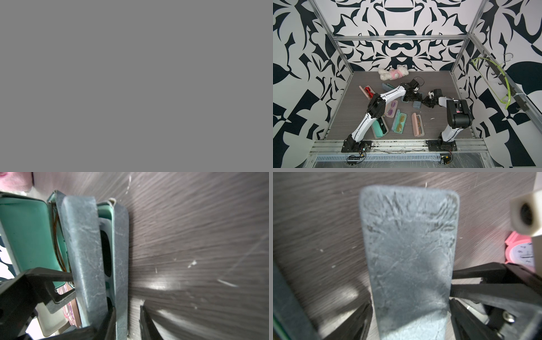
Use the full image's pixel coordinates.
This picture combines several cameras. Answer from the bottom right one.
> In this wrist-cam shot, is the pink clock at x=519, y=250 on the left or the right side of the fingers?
right
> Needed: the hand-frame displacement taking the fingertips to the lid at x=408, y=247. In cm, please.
0.1 cm left, 6.2 cm up, 0.4 cm back
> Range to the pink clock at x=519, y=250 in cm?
22.6 cm
